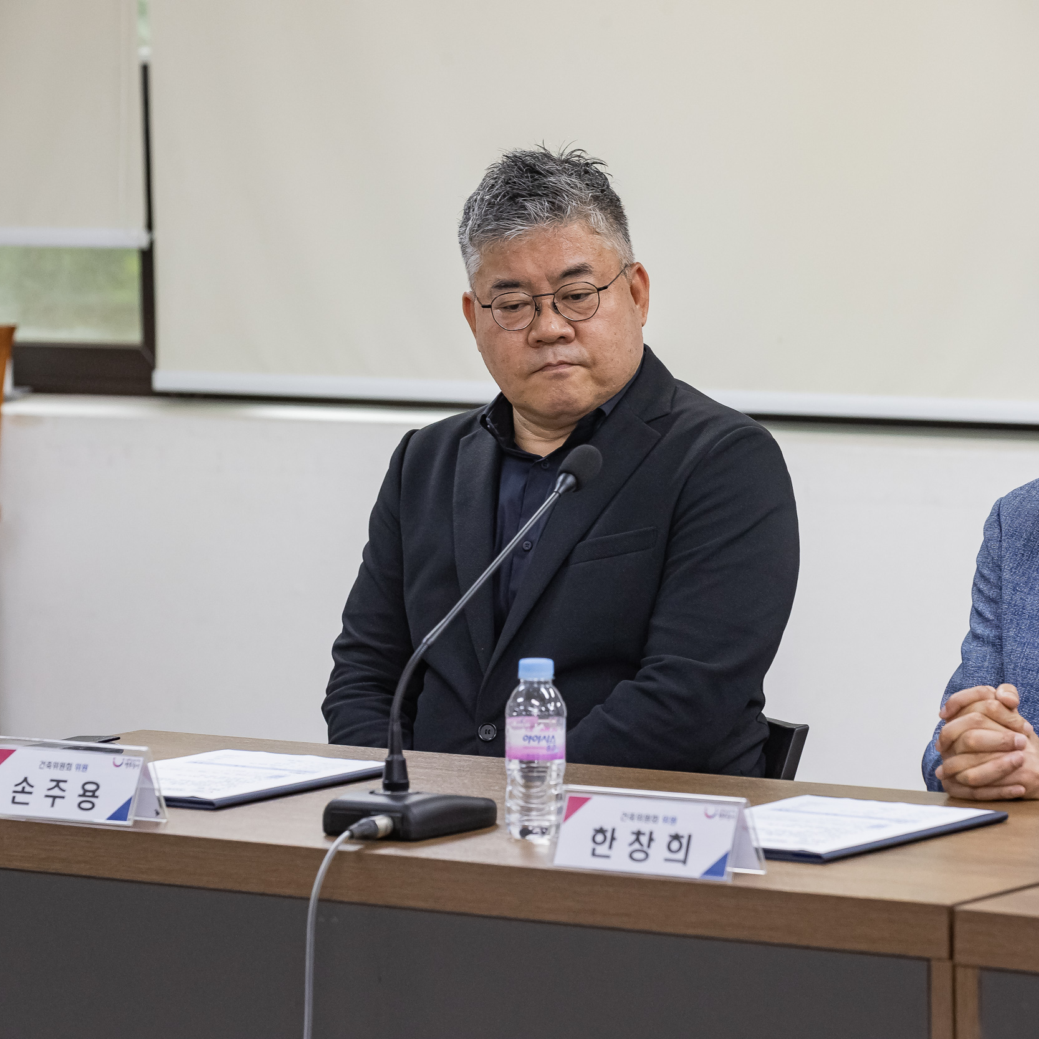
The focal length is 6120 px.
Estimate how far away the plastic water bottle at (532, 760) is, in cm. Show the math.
Edge pixels: (534, 657), (534, 841)
Actual span parallel to the image plane: about 17.4 cm
Span in the image = 841 - 657 = 184 px
Depth = focal length * actual span / span in the image = 6120 * 17.4 / 184 = 578.7 cm
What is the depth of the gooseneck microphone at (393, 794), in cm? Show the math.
Edge pixels: (593, 445), (383, 828)
Actual span parallel to the image plane: about 41.1 cm
Span in the image = sqrt((593 - 383)^2 + (828 - 445)^2) = 437 px
Depth = focal length * actual span / span in the image = 6120 * 41.1 / 437 = 575.6 cm
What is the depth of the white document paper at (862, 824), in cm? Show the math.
Edge pixels: (762, 804), (997, 821)
Actual span parallel to the image plane: about 22.2 cm
Span in the image = sqrt((997 - 762)^2 + (821 - 804)^2) = 236 px
Depth = focal length * actual span / span in the image = 6120 * 22.2 / 236 = 575.7 cm
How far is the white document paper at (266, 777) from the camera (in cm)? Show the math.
Edge pixels: (164, 799), (378, 761)
Actual span parallel to the image plane: about 21.3 cm
Span in the image = sqrt((378 - 164)^2 + (799 - 761)^2) = 217 px
Depth = focal length * actual span / span in the image = 6120 * 21.3 / 217 = 600.7 cm
